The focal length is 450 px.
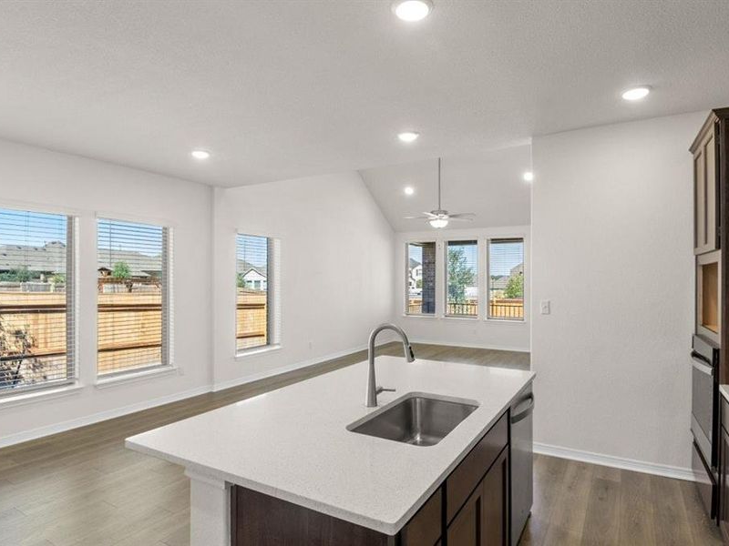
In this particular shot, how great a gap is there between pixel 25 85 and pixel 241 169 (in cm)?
224

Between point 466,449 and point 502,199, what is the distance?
7340 mm

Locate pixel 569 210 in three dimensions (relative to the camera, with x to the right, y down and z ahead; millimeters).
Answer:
(1632, -497, 3595)

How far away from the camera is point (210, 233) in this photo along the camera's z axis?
18.5 ft

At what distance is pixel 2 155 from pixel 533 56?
4176mm

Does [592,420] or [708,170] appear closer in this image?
[708,170]

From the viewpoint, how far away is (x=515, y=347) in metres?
8.87

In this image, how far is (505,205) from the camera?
8.34m

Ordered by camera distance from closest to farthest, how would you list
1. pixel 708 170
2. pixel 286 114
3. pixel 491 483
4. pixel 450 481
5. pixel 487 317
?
pixel 450 481
pixel 491 483
pixel 708 170
pixel 286 114
pixel 487 317

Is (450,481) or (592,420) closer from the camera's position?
(450,481)

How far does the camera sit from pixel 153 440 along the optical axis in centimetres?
152

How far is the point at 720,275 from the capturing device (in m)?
2.42

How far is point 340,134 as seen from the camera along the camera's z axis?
3637 mm

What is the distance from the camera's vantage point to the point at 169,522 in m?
2.59

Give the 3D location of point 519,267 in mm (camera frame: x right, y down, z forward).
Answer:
(3099, -101, 9007)

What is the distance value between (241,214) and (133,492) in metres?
3.85

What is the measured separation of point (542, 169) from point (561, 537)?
2.64m

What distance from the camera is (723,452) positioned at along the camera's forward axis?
2272mm

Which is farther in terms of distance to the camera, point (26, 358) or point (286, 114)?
point (26, 358)

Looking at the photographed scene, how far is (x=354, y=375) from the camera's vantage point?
2537 millimetres

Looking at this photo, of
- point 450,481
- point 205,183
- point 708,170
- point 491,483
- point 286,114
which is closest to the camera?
point 450,481

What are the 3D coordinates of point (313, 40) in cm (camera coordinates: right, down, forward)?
(-25, -114, 219)

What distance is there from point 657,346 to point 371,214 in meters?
6.52
